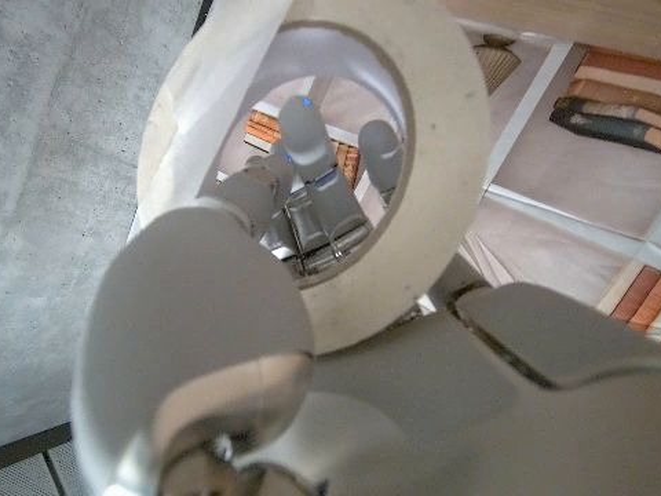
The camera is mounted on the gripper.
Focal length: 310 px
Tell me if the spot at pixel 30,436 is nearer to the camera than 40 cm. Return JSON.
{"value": false}
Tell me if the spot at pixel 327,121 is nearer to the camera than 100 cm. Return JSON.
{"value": true}
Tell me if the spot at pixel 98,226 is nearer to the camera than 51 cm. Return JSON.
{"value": false}
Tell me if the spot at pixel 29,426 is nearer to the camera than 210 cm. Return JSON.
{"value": true}
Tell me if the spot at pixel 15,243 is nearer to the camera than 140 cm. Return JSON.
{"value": true}
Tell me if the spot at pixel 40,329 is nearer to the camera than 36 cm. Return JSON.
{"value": false}
